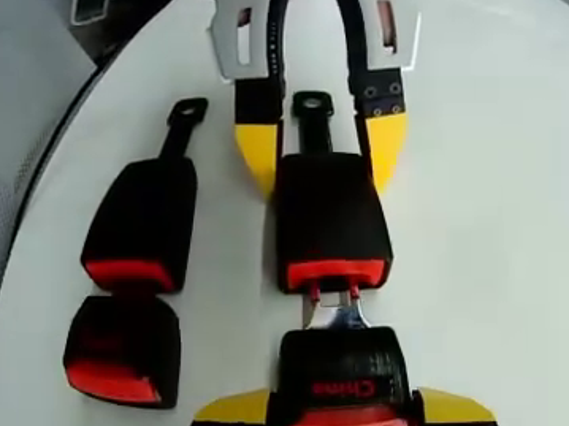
What depth would a depth sensor at the camera report for point [496, 160]? Use metres.
Approximately 0.204 metres.
What depth would a depth sensor at the camera report for point [233, 330]? Use metres.
Approximately 0.148 metres.
What depth would a depth sensor at the camera report for point [442, 287]? Use metres.
Approximately 0.157 metres.
What depth would a depth sensor at the camera report for point [506, 247]? Use metres.
Approximately 0.167 metres.
What depth would a depth sensor at the camera report for point [444, 306]? Use metres.
Approximately 0.152 metres.
